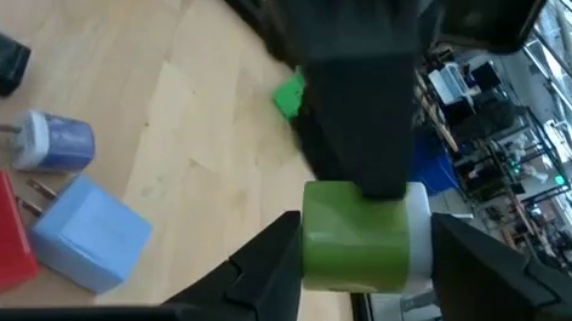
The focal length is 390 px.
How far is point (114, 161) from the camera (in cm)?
28.2
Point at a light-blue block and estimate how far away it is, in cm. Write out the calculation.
Position in the image: (90, 234)
Endpoints: (49, 208), (132, 269)
Apparent span = sqrt((132 - 49)**2 + (269 - 208)**2) = 103 px
Physical span ~ 5.5 cm
Depth = focal length * physical span / apparent span = 390 * 5.5 / 103 = 20.8 cm
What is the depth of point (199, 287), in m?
0.064
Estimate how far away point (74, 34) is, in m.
0.305
